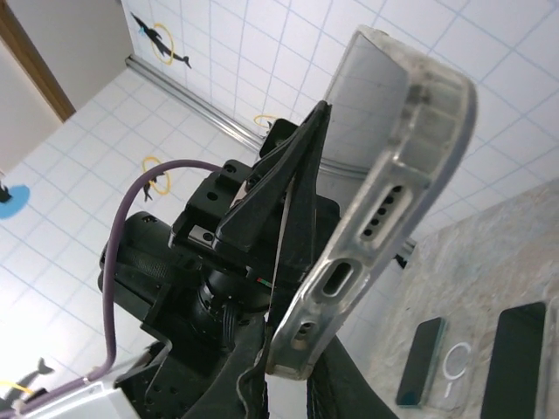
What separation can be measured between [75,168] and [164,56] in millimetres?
370

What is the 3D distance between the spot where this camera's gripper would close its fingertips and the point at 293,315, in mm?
29

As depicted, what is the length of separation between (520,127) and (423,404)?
1.419 ft

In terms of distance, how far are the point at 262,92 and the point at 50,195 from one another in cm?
57.2

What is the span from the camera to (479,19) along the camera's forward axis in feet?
1.42

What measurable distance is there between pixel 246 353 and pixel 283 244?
99mm

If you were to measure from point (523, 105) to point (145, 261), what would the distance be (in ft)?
1.77

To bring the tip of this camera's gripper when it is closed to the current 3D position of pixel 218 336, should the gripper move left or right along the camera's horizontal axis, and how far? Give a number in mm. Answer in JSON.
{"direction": "left", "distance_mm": 48}

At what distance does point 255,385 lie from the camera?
62mm

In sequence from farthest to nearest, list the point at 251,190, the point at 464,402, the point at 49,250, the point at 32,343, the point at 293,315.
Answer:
the point at 49,250, the point at 32,343, the point at 464,402, the point at 251,190, the point at 293,315

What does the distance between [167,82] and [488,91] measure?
31.43 inches

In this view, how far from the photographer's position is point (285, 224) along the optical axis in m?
0.17

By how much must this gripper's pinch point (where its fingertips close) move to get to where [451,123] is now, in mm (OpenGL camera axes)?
(21, 47, 48)

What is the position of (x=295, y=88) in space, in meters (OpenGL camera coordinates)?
(0.027, 0.256, -0.721)

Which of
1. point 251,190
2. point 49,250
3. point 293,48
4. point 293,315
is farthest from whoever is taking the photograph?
point 49,250

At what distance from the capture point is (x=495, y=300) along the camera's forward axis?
479 mm

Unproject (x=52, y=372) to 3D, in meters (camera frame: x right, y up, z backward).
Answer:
(-0.483, -0.341, -0.710)

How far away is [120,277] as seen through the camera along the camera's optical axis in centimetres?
25.0

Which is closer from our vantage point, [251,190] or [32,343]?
[251,190]

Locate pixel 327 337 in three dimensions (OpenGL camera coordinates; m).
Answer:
(0.009, -0.027, -0.072)

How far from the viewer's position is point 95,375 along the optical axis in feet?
0.97

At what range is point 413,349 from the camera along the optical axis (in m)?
0.57

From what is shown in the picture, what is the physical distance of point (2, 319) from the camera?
2.375 feet

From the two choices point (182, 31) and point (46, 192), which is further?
point (46, 192)

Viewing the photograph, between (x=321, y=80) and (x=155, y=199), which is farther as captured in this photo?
(x=155, y=199)

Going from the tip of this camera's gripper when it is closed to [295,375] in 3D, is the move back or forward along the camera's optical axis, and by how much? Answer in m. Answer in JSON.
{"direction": "back", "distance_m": 0.018}

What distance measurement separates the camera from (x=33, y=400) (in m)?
0.34
